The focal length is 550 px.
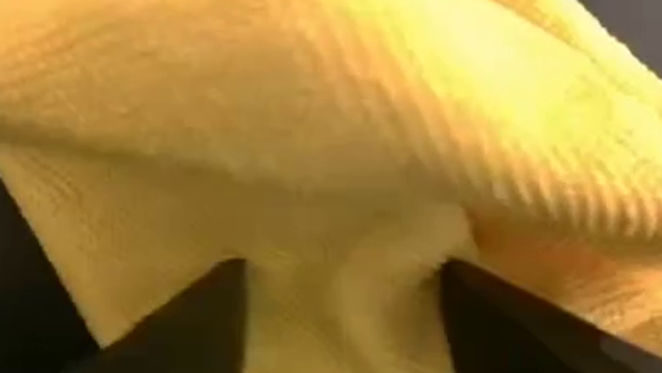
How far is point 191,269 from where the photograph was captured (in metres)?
0.10

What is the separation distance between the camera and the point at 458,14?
8.5cm

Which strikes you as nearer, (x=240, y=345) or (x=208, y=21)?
(x=208, y=21)

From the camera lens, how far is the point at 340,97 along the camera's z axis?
0.257ft

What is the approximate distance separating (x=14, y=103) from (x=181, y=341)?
1.69 inches

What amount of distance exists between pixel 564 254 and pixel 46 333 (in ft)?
0.33

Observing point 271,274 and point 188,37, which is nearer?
point 188,37

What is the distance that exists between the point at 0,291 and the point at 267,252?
0.05 meters

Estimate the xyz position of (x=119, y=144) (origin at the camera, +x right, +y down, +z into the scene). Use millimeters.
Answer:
(-32, -6, 82)

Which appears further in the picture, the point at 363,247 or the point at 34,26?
the point at 363,247

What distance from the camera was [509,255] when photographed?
4.11 inches

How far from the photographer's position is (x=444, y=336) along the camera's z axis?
111 millimetres

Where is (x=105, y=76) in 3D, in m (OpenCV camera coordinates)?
(-0.033, -0.016, 0.077)

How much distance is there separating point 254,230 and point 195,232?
11 mm

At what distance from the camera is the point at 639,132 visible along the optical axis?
3.55 inches

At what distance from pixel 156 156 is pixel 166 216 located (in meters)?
0.02

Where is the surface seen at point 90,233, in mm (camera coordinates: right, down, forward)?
(-43, 9, 96)

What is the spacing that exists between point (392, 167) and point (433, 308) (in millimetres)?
40

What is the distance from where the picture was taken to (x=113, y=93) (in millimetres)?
78

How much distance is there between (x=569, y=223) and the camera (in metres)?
0.09

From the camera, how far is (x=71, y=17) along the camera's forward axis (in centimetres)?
7.6
